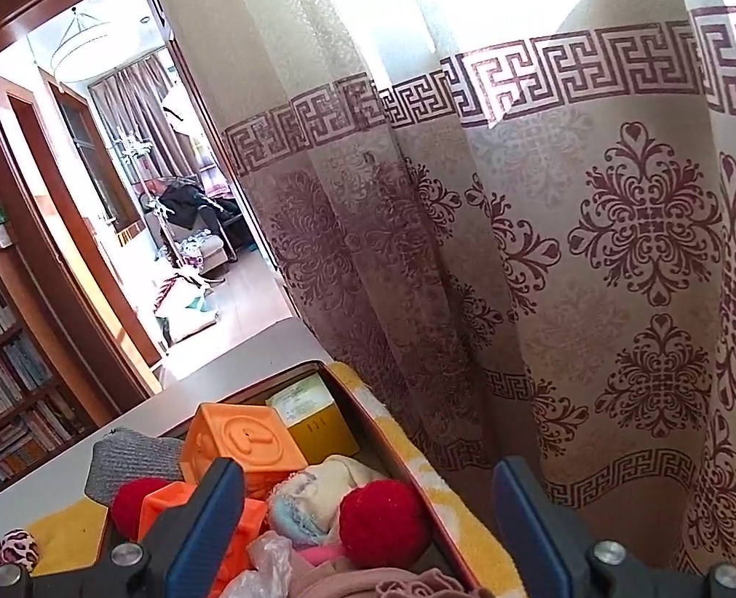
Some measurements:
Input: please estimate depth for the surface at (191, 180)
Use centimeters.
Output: I'd estimate 435.3 cm.
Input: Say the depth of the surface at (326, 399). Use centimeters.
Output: Estimated at 28.0 cm.
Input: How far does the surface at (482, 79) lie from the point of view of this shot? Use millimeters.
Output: 247 mm, roughly.
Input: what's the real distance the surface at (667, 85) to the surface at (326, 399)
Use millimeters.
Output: Roughly 311 mm in a straight line.
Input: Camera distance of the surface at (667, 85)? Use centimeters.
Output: The depth is 21.9 cm.
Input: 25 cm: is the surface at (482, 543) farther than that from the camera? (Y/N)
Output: N
